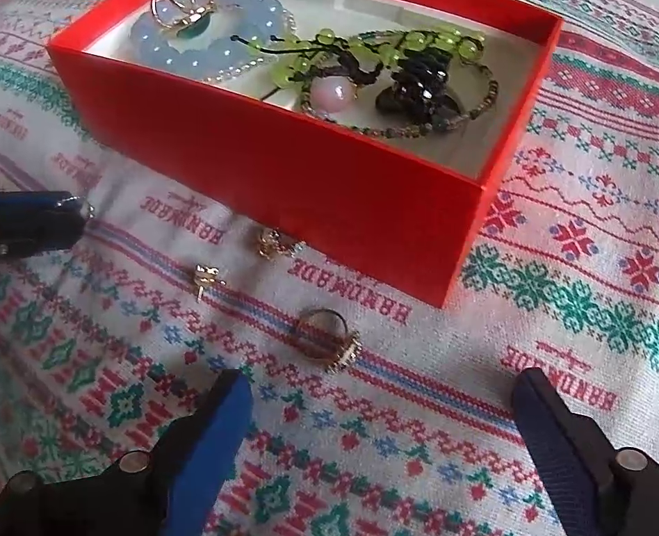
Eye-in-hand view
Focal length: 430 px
how far is the spot at pixel <464, 241> from the spot at pixel <79, 80> in real life
[cm] Tell me briefly. -> I'd say 15.4 cm.
Is the gap between the camera and the spot at pixel <233, 325> smaller than 20 cm? True or false? -> true
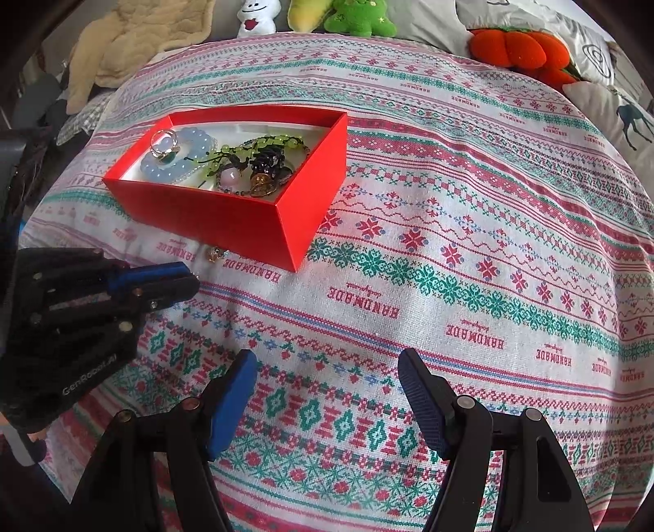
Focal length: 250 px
how far is the spot at pixel <359, 293> from the spot at pixel <166, 202> in real life
[cm] Tell me briefly. -> I'd say 13.1 cm.
Is the gap between the camera and the spot at pixel <359, 293> smaller than 34 cm? True or false? -> true
